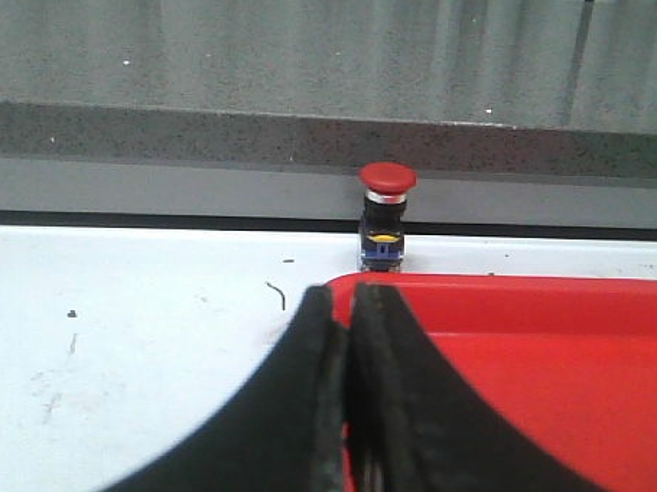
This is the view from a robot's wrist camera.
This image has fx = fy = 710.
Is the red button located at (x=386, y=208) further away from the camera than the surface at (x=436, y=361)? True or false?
True
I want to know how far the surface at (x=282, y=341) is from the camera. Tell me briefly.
Close to 10.1 cm.
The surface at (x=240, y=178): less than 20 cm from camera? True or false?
False
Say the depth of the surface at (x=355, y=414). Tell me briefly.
The depth is 10.3 cm.
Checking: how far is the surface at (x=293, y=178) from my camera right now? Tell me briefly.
54.0 cm or so.
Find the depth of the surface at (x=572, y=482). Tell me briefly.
The depth is 6.8 cm.
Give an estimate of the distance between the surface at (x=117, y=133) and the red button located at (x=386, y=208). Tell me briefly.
Straight line: 20.1 cm.
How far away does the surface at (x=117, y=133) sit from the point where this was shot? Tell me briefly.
I'd say 50.9 cm.
